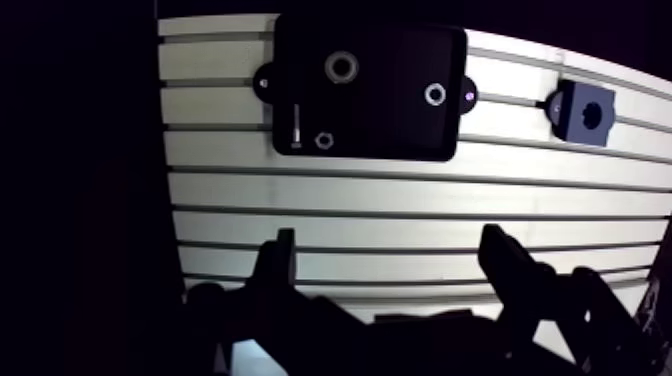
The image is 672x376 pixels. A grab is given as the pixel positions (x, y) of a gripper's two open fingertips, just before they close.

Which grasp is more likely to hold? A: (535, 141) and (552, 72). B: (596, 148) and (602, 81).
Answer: B

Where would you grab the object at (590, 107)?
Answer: [[577, 145], [588, 77]]

